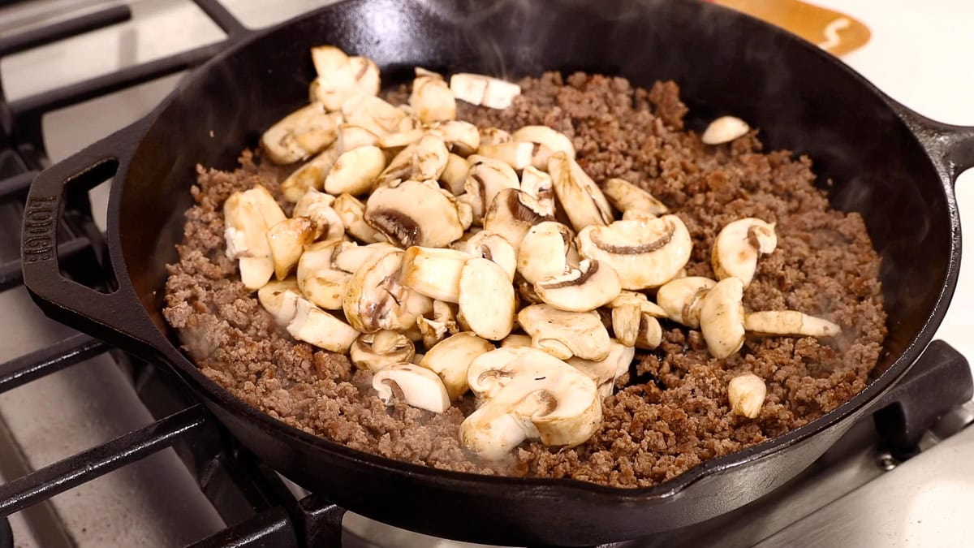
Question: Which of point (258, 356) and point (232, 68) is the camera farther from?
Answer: Point (232, 68)

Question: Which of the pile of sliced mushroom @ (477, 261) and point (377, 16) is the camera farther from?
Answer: Point (377, 16)

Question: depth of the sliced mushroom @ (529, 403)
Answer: 47.3cm

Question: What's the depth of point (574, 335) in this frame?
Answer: 50.4cm

